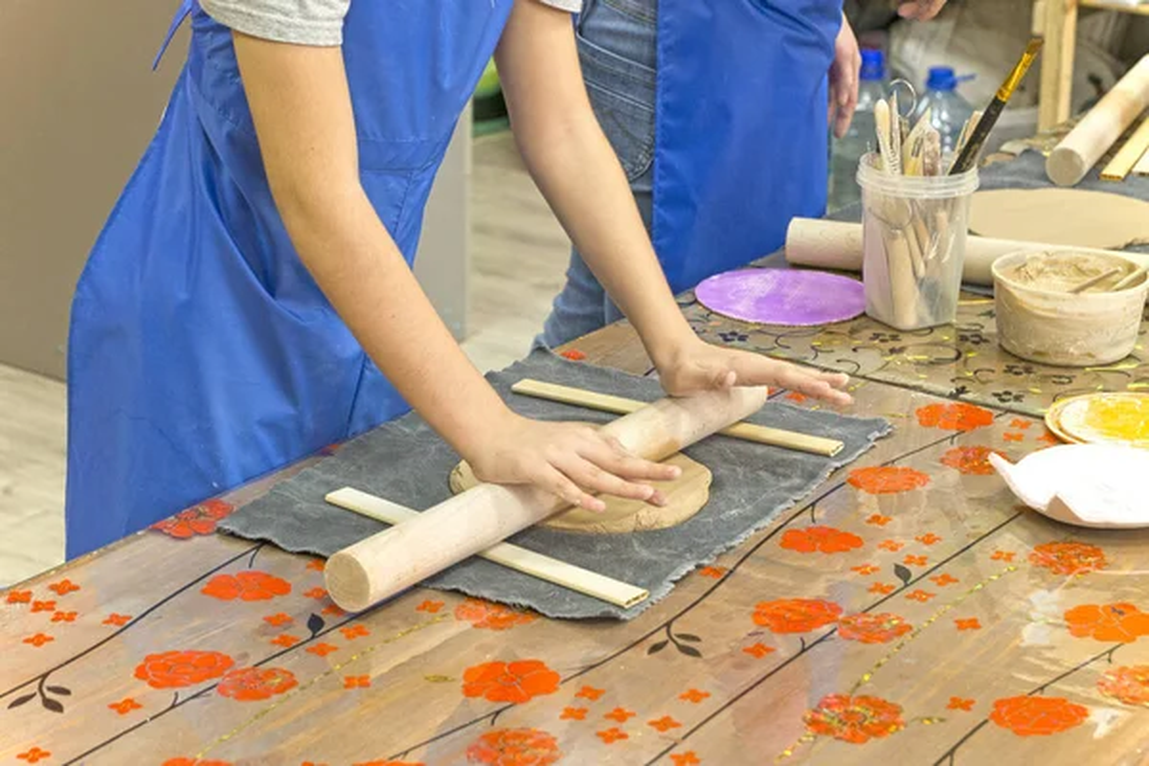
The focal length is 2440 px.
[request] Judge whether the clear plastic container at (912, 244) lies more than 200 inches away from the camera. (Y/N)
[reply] N.
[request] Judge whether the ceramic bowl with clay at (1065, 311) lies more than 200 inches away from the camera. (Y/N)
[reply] N.
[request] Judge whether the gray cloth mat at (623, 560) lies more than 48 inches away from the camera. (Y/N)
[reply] Y.
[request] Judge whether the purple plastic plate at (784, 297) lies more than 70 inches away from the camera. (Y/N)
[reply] Y.
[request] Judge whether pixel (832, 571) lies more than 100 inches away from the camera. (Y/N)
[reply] N.
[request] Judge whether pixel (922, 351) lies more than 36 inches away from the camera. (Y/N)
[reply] Y.
